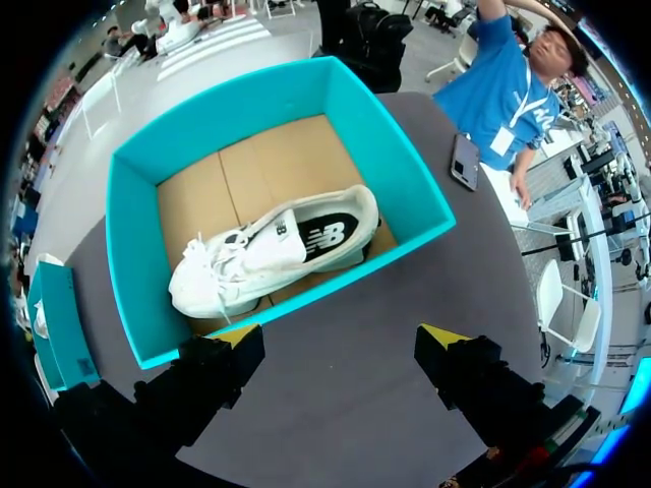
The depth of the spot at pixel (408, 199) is 255 mm.
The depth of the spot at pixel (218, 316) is 229 mm.
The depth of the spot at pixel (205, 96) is 189 mm.
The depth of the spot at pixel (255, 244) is 209 mm.
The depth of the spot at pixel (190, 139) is 244 mm.
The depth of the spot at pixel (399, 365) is 300 mm.
